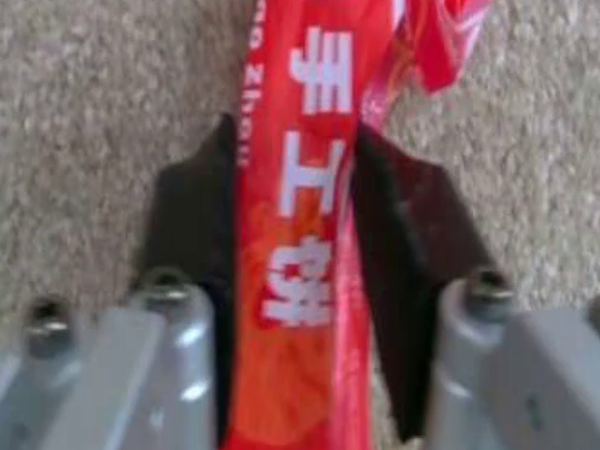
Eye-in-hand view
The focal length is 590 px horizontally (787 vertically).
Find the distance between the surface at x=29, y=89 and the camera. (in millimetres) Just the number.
117
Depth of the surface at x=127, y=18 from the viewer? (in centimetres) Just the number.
12.5
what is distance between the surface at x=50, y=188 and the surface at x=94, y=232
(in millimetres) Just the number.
12
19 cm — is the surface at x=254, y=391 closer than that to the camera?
Yes.
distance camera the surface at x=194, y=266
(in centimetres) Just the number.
8.6
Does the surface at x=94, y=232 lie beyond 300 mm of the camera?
No.
